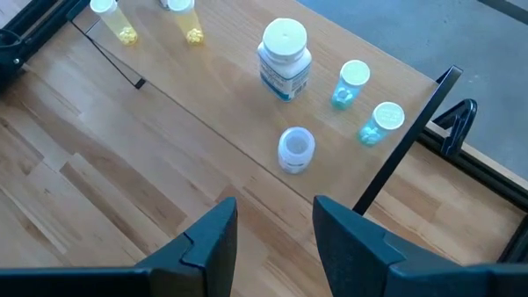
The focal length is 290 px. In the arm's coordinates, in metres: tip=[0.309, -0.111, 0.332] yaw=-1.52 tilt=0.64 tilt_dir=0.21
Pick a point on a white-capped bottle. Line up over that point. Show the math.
White-capped bottle: pixel (285, 55)
Where the gripper would land: (286, 231)
Offset right in the image ~ 0.005 m
Offset up in the image ~ 0.144 m
Image right, in the arm's axes = (cos(yaw), sin(yaw)) = (cos(-1.52), sin(-1.52)) = (0.051, -0.999)
Image up, in the arm's axes = (-sin(yaw), cos(yaw)) = (0.999, 0.051)
Move = offset right * image right + offset up * image up = 0.005 * (0.051, -0.999) + 0.144 * (0.999, 0.051) = (0.144, 0.002) m
Goal = tip + move = (0.309, -0.111) + (0.144, 0.002) = (0.453, -0.109) m
Length of the move = sqrt(0.144**2 + 0.002**2) = 0.144 m
Lined up before the move (within 0.02 m)? 0.144 >= 0.02, so no
